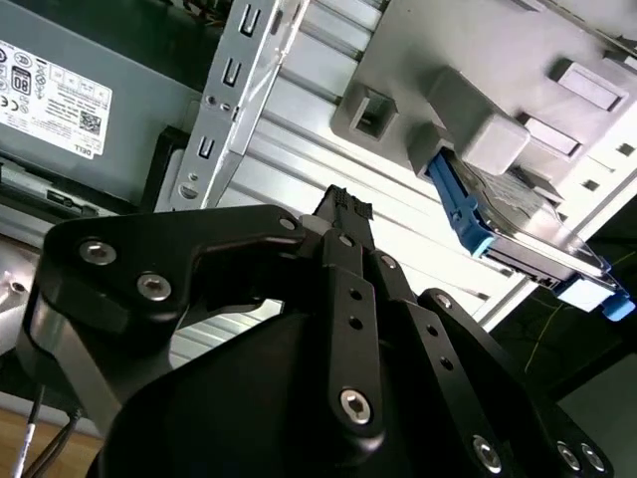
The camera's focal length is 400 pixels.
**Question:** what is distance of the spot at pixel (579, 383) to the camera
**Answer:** About 166.5 centimetres.

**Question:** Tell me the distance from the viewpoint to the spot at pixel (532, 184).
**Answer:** About 32.9 centimetres.

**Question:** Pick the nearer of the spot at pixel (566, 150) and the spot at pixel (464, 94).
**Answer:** The spot at pixel (464, 94).

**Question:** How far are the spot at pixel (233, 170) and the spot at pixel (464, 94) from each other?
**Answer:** About 18.9 centimetres.

